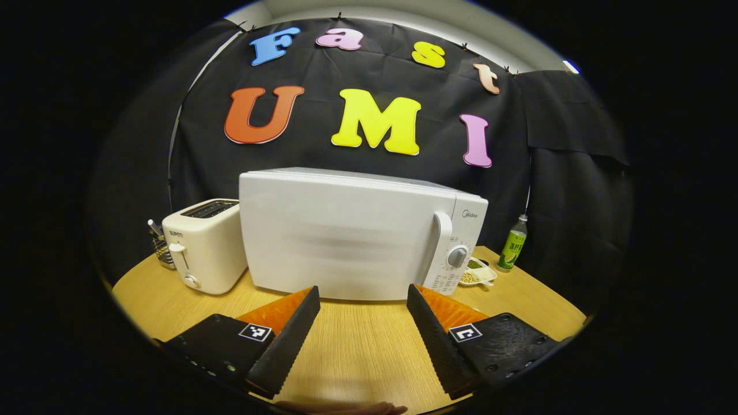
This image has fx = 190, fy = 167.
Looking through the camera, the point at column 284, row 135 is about 59 centimetres away.
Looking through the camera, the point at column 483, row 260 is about 54 centimetres away.
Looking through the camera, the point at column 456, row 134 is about 69 centimetres away.
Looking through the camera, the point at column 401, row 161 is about 70 centimetres away.
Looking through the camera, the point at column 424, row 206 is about 26 centimetres away.
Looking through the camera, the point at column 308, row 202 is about 24 centimetres away.
